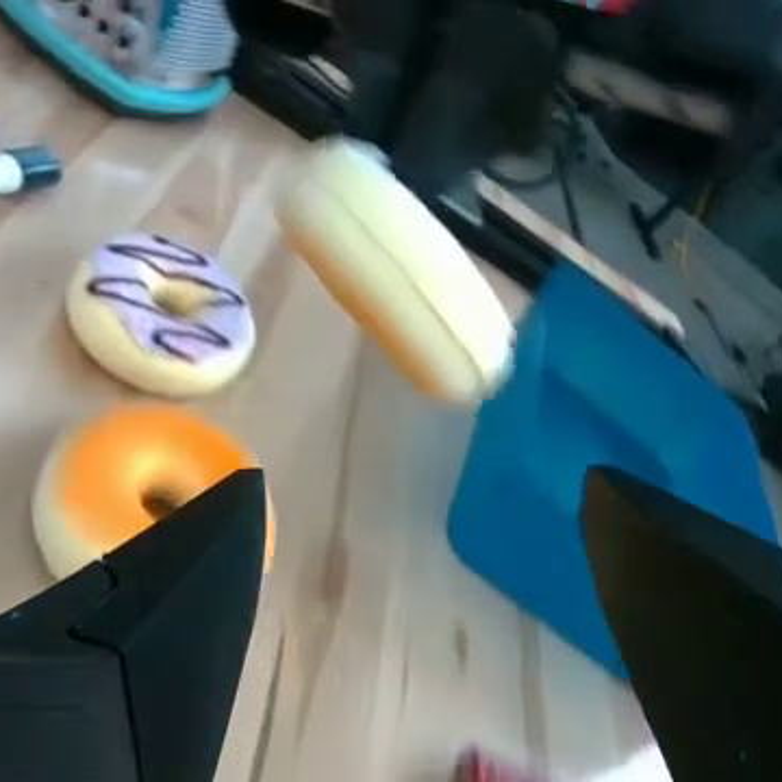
1. If the pale doughnut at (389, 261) were moved halfway toward the orange donut, would it then be left of the orange donut in the camera's view?
No.
2. If a strip of tape covers one side edge of the picture far enough to hide the orange donut but not the pale doughnut, which edge is it on: right or left?
Left.
3. In OpenGL-style texture coordinates with v = 0 at the bottom of the image, which has the greater v, the pale doughnut or the orange donut?
The pale doughnut.
